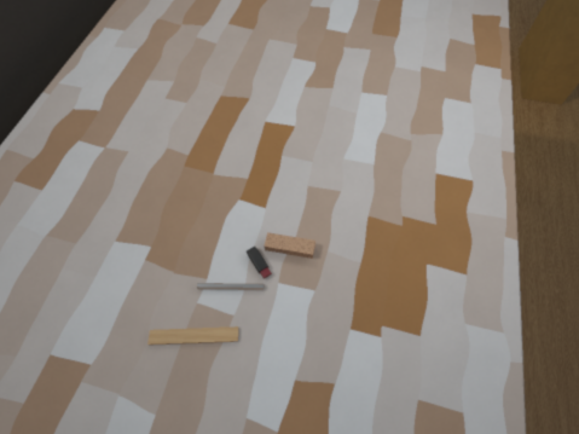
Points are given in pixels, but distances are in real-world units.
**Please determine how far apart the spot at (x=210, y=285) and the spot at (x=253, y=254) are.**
approximately 6.6 centimetres

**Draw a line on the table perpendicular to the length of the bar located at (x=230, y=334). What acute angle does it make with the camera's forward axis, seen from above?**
approximately 1 degree

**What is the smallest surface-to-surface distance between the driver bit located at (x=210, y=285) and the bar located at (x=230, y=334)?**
approximately 4.5 centimetres

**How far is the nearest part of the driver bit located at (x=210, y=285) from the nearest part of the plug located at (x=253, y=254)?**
approximately 0.6 centimetres

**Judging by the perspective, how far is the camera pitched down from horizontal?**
approximately 63 degrees

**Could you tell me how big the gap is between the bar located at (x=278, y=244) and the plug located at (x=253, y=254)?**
approximately 0.8 centimetres

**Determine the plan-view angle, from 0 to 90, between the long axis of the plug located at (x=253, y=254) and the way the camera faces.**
approximately 29 degrees

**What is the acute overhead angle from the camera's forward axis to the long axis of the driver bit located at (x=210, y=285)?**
approximately 85 degrees

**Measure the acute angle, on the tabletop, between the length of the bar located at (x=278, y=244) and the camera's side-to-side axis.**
approximately 11 degrees

